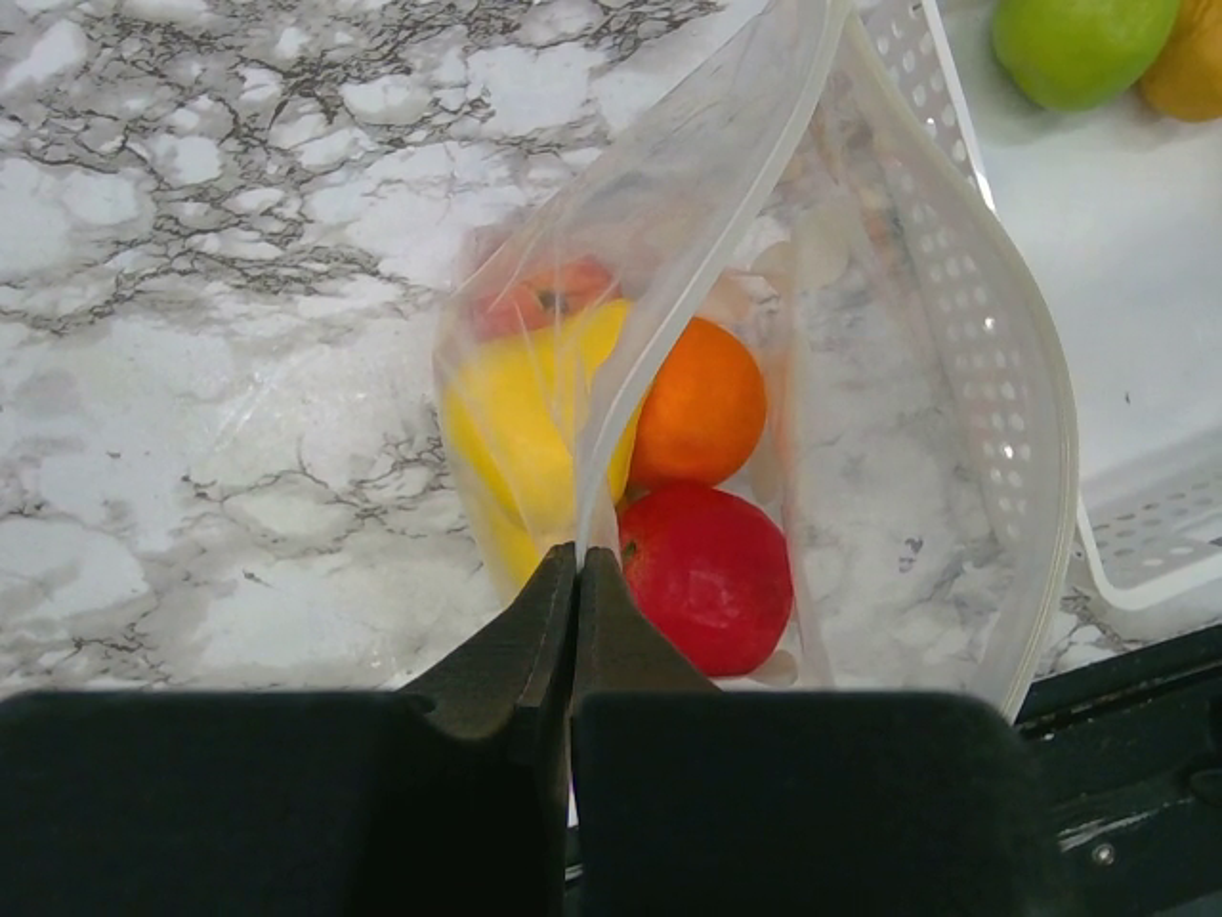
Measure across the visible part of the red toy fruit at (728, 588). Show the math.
Actual size ≈ 7.4 cm
Edges: (640, 500), (778, 638)
Apparent size = √((778 − 640)² + (638 − 500)²) = 195 px
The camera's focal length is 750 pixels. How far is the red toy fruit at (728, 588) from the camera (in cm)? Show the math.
Depth = focal length × actual size ÷ apparent size = 750 × 7.4 ÷ 195 = 28.5 cm
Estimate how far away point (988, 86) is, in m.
0.373
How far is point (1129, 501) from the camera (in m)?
0.391
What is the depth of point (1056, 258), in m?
0.385
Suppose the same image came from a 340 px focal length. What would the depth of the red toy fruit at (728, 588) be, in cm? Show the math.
Depth = focal length × actual size ÷ apparent size = 340 × 7.4 ÷ 195 = 12.9 cm
